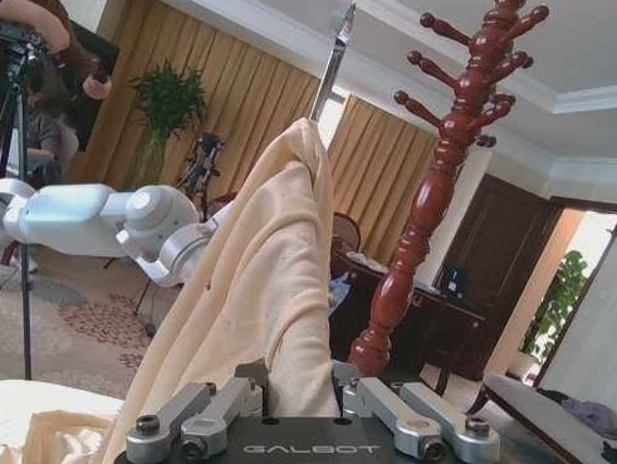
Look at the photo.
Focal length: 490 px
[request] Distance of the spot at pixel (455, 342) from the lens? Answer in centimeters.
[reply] 409.9 cm from the camera.
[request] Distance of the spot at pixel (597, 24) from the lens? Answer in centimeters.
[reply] 296.6 cm from the camera.
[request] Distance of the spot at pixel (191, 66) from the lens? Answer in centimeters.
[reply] 474.1 cm from the camera.
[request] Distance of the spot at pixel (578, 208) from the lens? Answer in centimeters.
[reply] 488.1 cm from the camera.
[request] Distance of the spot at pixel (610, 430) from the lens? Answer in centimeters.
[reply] 350.3 cm from the camera.
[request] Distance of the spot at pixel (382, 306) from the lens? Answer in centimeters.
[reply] 111.4 cm from the camera.
